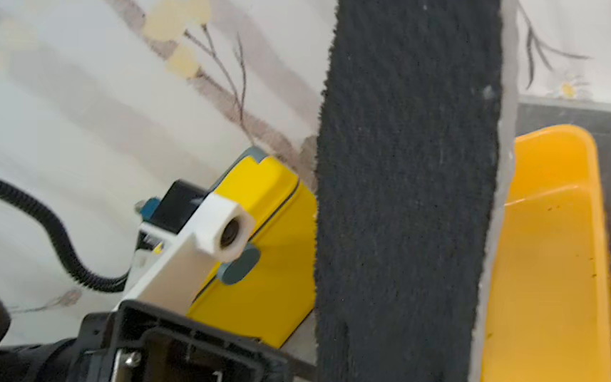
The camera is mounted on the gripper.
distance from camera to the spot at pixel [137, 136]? 74.4 centimeters
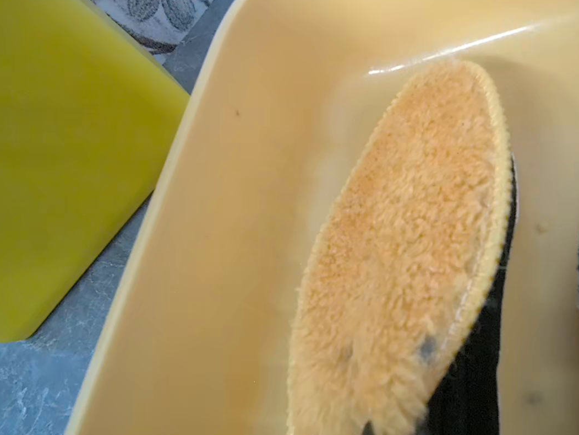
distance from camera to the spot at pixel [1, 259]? 27.9 centimeters
